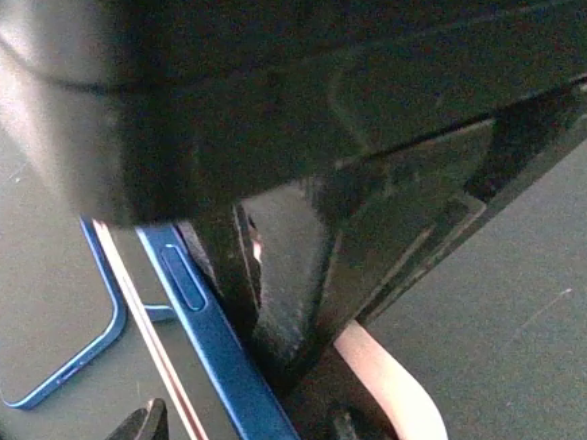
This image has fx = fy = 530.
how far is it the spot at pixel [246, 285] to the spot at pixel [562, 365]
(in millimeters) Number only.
103
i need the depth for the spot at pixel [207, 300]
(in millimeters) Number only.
96
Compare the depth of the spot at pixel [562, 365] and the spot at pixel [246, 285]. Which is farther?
spot at pixel [562, 365]
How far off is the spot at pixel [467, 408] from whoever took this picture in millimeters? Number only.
157
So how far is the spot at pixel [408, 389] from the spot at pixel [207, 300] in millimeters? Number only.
38
